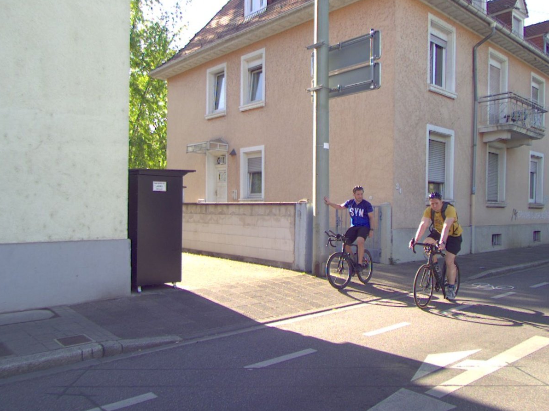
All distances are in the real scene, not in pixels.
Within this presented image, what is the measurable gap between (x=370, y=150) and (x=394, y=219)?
196cm

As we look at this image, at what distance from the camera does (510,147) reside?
58.2 feet

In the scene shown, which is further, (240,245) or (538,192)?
(538,192)

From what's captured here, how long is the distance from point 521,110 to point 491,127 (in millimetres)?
1121

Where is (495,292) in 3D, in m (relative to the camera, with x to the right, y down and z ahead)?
(4.11, 1.58, 8.87)

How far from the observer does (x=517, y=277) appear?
35.9 feet

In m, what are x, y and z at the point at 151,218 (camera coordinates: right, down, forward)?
(-2.04, 0.20, 7.45)

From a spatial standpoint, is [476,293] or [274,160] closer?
[476,293]

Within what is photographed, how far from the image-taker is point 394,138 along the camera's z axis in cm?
1242

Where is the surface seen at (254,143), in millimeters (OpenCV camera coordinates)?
(-755, -2133, 16365)

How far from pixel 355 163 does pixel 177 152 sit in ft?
31.5

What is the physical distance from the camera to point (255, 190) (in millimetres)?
17037

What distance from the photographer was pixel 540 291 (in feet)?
29.7

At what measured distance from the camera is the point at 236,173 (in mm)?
17112

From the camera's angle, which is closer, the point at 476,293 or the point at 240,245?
the point at 476,293

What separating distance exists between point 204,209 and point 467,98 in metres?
9.23

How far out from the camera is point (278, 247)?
10.6m

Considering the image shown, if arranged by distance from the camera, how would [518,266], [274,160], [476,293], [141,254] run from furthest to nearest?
[274,160] > [518,266] > [476,293] > [141,254]

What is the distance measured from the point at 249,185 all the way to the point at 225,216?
503 centimetres

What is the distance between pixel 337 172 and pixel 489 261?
476cm

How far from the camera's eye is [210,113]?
59.5 ft

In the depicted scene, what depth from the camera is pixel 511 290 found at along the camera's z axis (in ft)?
29.8

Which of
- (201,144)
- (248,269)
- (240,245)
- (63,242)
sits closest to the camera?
(63,242)
